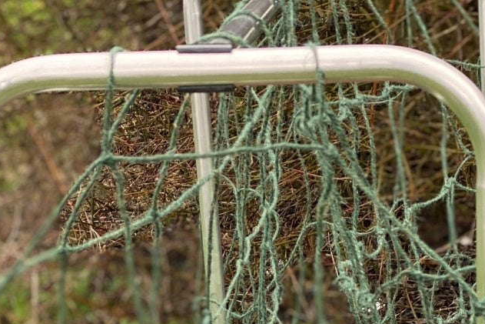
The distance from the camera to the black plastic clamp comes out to 41.8 in.
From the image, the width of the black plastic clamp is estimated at 1.4 in.
